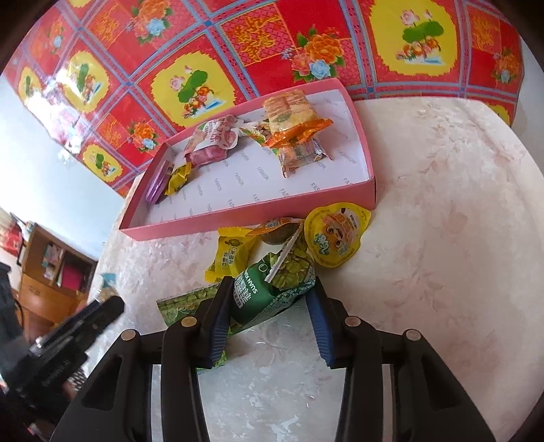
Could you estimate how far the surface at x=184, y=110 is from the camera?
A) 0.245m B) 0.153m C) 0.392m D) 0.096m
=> A
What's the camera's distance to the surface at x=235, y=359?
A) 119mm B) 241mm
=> A
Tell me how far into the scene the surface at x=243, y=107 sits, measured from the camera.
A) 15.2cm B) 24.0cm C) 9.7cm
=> B
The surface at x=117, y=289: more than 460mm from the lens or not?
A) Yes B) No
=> B
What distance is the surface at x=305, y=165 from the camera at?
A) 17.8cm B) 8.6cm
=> A
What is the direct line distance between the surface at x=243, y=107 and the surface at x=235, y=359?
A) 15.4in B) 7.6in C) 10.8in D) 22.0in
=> C
